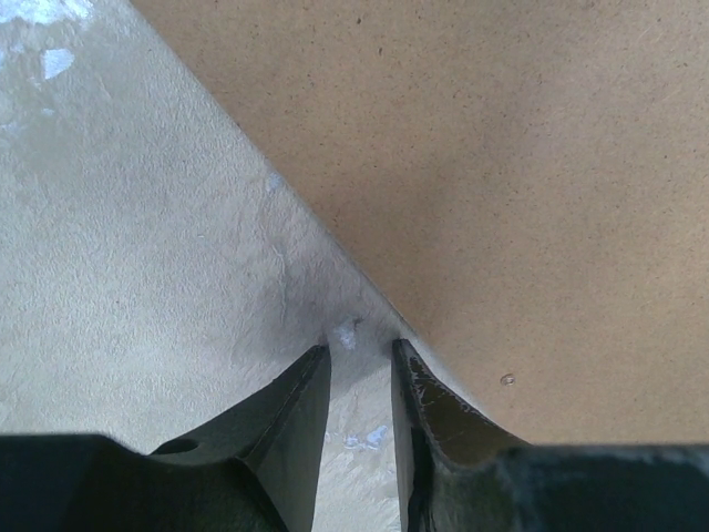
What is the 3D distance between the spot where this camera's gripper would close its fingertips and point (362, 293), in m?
0.022

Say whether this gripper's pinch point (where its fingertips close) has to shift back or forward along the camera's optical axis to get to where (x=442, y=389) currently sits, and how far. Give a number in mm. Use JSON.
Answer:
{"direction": "back", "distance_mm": 46}

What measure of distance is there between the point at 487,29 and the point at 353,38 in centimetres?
3.0

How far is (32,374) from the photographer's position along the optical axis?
149 mm

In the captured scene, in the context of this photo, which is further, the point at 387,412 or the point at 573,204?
the point at 387,412

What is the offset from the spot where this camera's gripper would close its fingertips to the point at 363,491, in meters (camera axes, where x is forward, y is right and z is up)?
(0.032, 0.002, -0.060)

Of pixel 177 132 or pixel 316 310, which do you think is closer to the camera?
pixel 177 132

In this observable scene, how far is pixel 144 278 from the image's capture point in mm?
133

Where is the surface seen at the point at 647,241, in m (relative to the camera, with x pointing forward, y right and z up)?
(0.129, 0.083, 0.007)

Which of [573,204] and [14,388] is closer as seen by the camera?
[573,204]

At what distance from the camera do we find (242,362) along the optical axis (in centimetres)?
14.8

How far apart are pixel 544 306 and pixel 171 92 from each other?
115 millimetres

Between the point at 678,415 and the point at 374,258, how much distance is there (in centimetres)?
13.0

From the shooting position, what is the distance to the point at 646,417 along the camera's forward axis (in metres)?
0.164

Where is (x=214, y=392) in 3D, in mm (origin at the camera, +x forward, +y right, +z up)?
(154, -44, -40)

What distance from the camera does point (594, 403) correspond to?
16.0 cm

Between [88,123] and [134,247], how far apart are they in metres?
0.032

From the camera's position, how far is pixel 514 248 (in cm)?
13.0

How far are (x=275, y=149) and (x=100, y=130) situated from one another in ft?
0.132

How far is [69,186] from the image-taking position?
120 millimetres

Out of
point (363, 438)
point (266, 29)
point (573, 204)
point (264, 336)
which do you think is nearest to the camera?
point (266, 29)

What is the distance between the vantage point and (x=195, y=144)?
11.6 cm

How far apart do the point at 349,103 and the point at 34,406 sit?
137 millimetres

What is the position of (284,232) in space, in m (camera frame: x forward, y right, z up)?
(0.127, -0.018, 0.009)

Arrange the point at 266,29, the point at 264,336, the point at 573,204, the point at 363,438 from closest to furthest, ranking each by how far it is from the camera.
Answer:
the point at 266,29 → the point at 573,204 → the point at 264,336 → the point at 363,438

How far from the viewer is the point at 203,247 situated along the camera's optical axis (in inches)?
5.09

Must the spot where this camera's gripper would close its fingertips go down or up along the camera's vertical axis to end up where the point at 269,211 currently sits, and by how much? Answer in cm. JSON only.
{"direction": "up", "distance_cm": 4.1}
